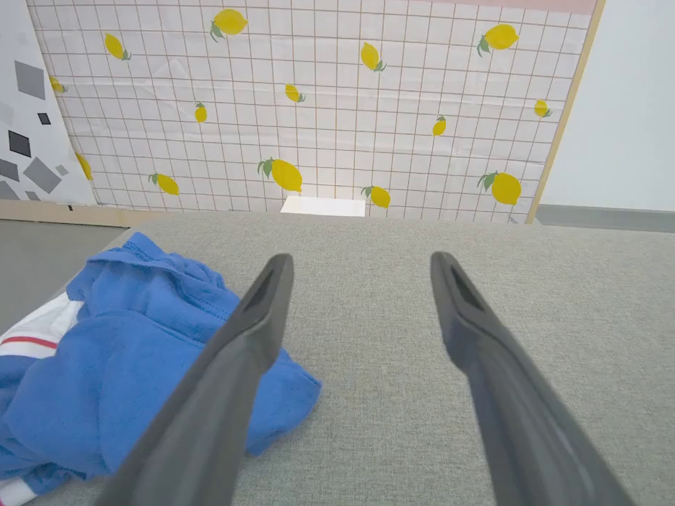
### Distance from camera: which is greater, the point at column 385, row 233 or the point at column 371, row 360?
The point at column 385, row 233

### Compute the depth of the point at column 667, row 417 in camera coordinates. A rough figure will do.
21 centimeters

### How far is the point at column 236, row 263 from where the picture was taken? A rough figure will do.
35 centimeters

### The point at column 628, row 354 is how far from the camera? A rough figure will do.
26 centimeters

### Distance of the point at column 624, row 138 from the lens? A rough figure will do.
92 centimeters

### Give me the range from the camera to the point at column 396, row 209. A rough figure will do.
91 centimeters

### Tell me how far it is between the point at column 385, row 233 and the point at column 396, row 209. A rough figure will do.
53 centimeters

